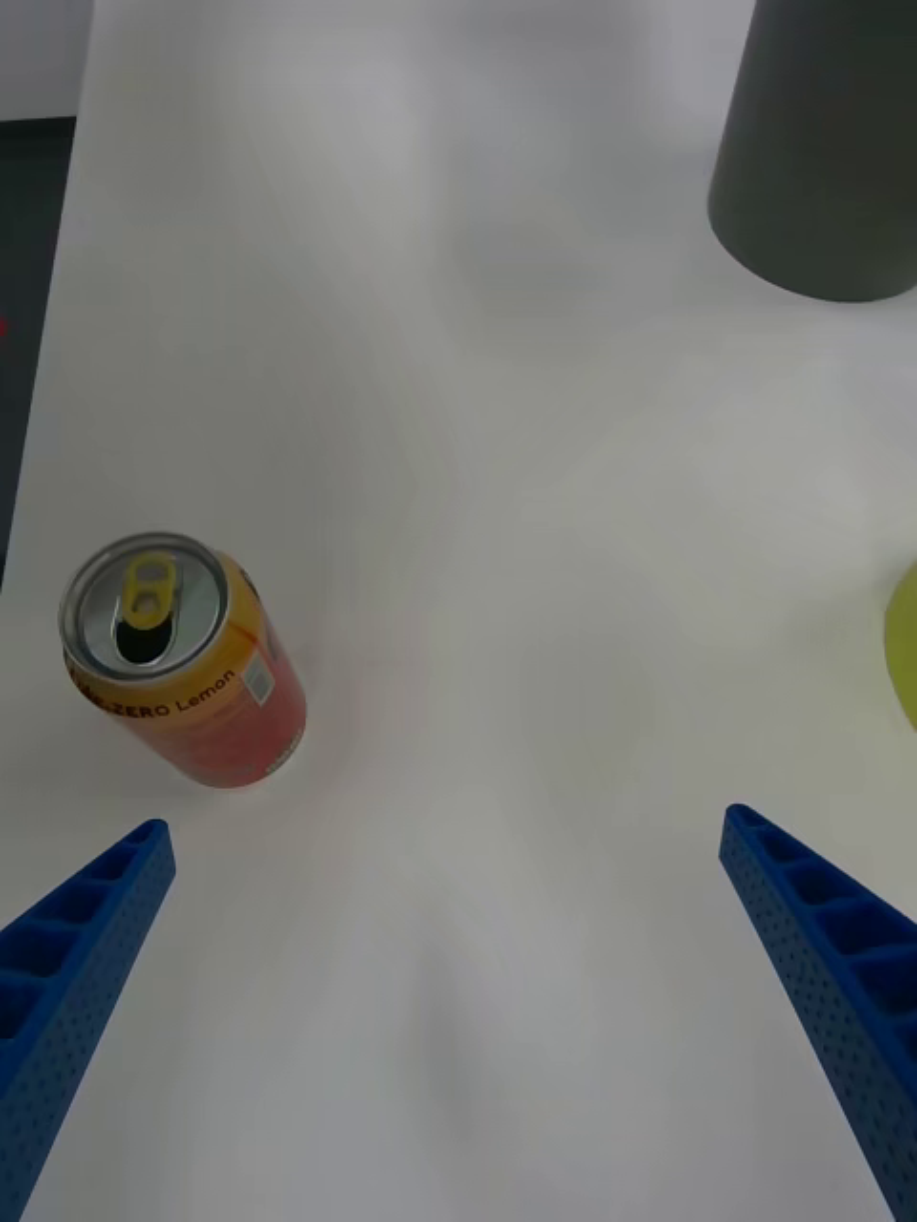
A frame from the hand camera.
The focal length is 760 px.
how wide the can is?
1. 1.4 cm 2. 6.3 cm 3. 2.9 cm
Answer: 2
